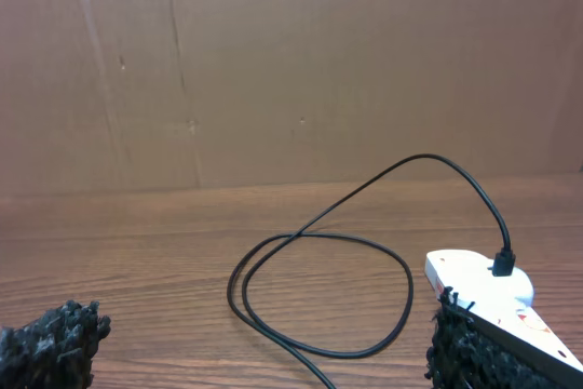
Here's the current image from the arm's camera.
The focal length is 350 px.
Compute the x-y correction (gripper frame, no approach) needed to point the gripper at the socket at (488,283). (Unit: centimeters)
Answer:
It's 18.1 centimeters right and 11.7 centimeters down in the gripper's frame.
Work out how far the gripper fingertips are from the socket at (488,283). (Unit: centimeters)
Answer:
Estimated at 26.8 centimeters.
